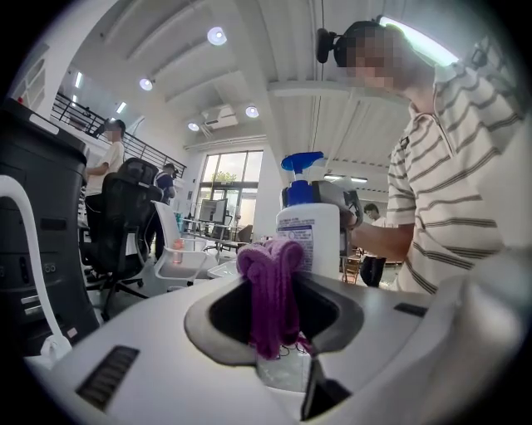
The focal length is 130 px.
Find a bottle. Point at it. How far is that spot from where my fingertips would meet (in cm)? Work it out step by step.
Where the fingertips would meet: at (276, 268), depth ≈ 11.0 cm
Bottle: at (307, 222), depth ≈ 10.7 cm
Ahead = object depth - fingertip depth = 10.7 - 11.0 = -0.3 cm
Right of the fingertips ≈ 2.7 cm
Down from the fingertips ≈ -4.4 cm
Total distance = √(ahead² + right² + down²) = √((-0.3)² + 2.7² + (-4.4)²) = 5.2 cm
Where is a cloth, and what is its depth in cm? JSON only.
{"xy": [268, 266], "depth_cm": 8.2}
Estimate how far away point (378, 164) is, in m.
2.513
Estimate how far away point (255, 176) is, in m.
5.321
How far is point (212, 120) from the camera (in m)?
4.047
